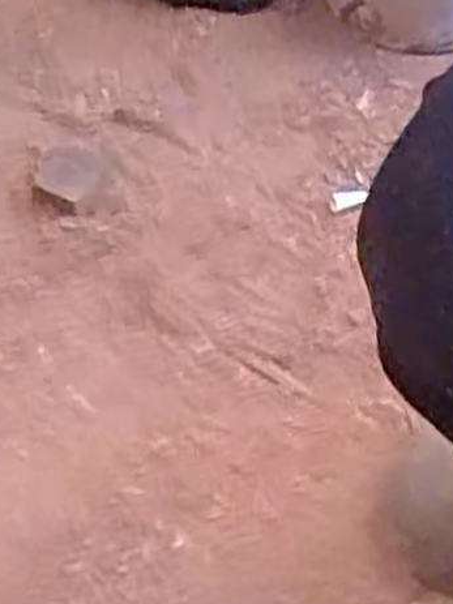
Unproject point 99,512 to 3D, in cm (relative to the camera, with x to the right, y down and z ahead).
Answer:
(-7.7, 12.9, 66.4)

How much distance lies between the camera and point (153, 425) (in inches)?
27.28

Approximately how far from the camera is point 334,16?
893 mm

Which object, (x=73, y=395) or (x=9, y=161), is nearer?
(x=73, y=395)

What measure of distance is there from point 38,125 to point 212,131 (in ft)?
0.444

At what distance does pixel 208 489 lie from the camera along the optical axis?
67.2 cm

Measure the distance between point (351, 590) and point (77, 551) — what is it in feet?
0.546

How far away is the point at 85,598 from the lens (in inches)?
24.97

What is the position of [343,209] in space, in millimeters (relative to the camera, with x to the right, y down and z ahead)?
(89, -70, 782)

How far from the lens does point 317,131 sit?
2.727 feet

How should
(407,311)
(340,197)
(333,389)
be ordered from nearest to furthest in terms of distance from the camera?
(407,311), (333,389), (340,197)

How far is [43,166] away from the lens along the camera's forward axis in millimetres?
791

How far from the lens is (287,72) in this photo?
861 mm

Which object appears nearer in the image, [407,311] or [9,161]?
[407,311]

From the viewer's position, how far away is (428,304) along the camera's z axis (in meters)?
0.325

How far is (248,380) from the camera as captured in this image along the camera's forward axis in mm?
711

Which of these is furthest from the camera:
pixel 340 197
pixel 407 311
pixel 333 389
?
pixel 340 197

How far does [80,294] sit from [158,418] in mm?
110

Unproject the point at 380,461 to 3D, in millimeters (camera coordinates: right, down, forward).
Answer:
(99, 102, 673)

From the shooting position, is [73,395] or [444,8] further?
[444,8]

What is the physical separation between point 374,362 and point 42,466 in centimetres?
22.7

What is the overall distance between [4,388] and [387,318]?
1.407 feet

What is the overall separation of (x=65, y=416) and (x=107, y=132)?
0.239m
